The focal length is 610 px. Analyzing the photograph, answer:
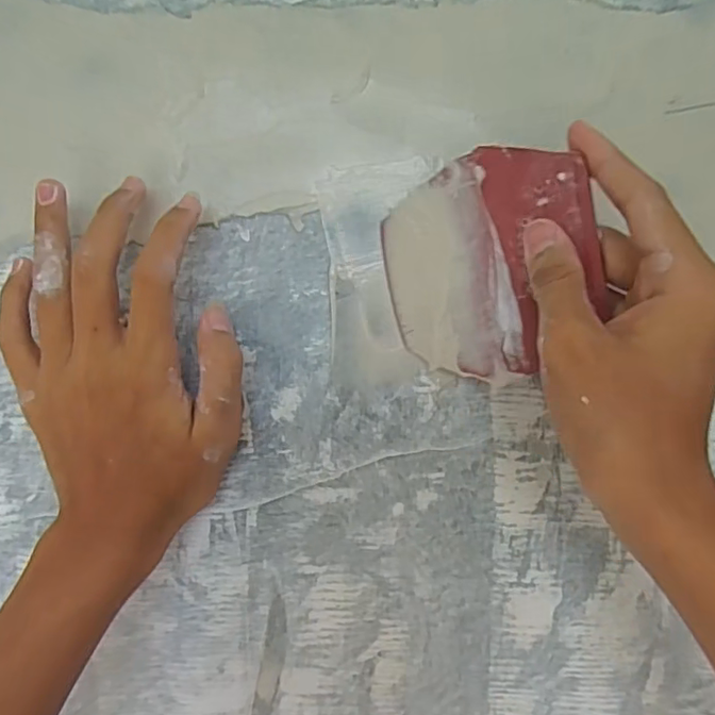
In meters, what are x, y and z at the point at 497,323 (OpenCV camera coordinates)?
(0.063, -0.015, 0.271)

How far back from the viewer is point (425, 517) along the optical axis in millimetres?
304

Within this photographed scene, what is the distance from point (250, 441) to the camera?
298 millimetres

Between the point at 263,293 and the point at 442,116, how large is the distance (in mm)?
120

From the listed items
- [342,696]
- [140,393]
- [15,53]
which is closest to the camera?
[140,393]

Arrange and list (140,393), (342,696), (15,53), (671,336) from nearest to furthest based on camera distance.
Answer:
(671,336), (140,393), (15,53), (342,696)

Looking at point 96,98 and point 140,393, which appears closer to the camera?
point 140,393

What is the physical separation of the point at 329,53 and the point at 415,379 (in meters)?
0.16

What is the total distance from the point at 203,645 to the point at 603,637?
20.4 cm

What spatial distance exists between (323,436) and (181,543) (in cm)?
8.9

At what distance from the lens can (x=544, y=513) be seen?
30.4 cm

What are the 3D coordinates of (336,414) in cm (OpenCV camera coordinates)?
(-1.0, 2.8, 29.8)

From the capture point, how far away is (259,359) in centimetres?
29.5

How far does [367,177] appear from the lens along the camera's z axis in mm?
288

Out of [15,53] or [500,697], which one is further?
[500,697]

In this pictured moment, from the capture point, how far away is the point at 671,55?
0.940 ft

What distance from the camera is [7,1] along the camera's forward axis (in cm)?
27.6

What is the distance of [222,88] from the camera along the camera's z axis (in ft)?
0.94

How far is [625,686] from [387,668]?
4.85 inches

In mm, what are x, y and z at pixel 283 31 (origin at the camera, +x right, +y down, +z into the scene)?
(-34, -152, 282)

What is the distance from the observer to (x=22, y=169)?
28.5 cm

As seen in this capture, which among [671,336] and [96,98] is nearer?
[671,336]
